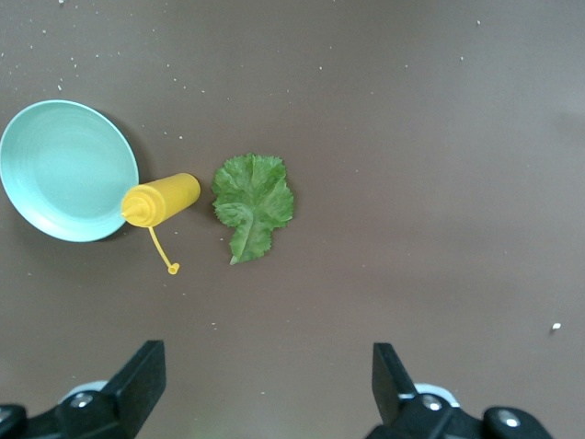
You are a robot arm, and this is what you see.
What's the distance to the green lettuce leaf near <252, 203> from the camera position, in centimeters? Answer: 51.4 centimeters
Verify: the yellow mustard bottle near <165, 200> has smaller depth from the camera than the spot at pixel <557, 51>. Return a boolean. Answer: True
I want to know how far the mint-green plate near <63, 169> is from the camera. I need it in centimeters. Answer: 51.9 centimeters
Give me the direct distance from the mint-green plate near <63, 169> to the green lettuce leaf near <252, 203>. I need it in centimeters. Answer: 28.1 centimeters
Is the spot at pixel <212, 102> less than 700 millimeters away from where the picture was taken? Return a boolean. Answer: True
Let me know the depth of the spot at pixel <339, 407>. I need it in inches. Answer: 23.8 inches
